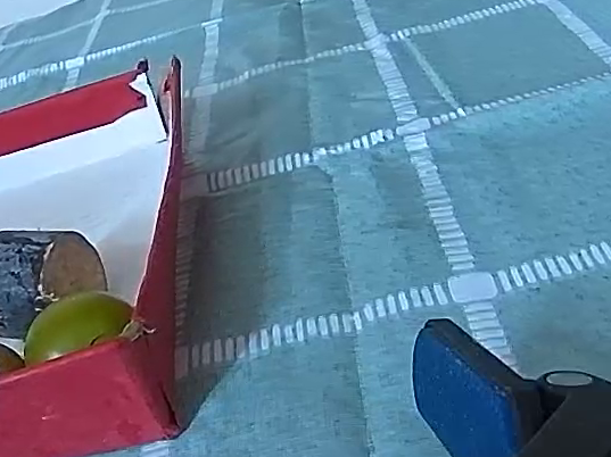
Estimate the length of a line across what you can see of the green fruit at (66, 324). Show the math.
Actual size ≈ 3.0 cm
Edges: (25, 339), (129, 304)
Size in pixels = √((129 − 25)² + (339 − 304)²) = 110 px
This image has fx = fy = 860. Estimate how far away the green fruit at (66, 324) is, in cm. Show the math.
Distance from the camera = focal length × actual size ÷ size in pixels = 860 × 3.0 ÷ 110 = 23.5 cm
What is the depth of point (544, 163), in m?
0.270
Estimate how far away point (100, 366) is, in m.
0.197
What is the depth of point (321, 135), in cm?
34.2
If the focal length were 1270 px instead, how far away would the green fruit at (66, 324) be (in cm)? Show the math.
Distance from the camera = focal length × actual size ÷ size in pixels = 1270 × 3.0 ÷ 110 = 34.6 cm
